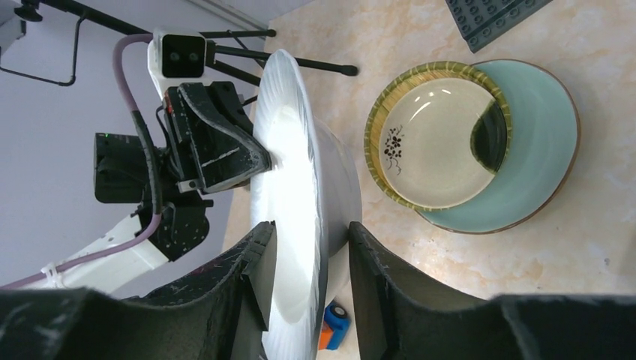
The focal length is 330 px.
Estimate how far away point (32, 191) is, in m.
0.625
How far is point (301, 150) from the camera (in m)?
0.210
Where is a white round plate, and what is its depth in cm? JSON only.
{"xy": [319, 179], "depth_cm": 11.9}
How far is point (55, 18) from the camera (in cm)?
61.3
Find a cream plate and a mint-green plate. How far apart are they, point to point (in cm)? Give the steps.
Cream plate: pixel (442, 148), depth ≈ 38.8 cm
Mint-green plate: pixel (529, 180), depth ≈ 31.7 cm
Difference across the image ≈ 7.0 cm
Depth difference = 38.8 − 31.7 = 7.1 cm
Distance = √(difference across the image² + depth difference²) = √(7.0² + 7.1²) = 10.0 cm
